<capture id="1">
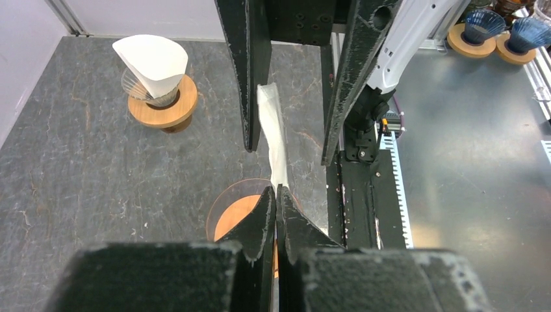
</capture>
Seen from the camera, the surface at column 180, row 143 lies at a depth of 61.8 centimetres.
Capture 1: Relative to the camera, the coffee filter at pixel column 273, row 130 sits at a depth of 13.9 centimetres.
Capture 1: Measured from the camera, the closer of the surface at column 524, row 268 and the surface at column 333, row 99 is the surface at column 333, row 99.
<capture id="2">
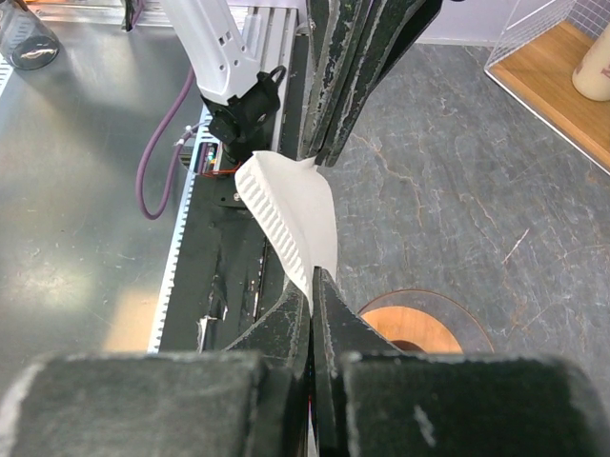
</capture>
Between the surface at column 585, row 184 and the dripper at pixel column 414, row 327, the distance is 41.0 centimetres.
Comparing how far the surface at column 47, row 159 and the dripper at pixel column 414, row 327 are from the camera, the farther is the surface at column 47, row 159.
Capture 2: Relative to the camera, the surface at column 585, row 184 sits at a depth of 58.6 centimetres.
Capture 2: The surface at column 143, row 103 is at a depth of 67.0 centimetres.
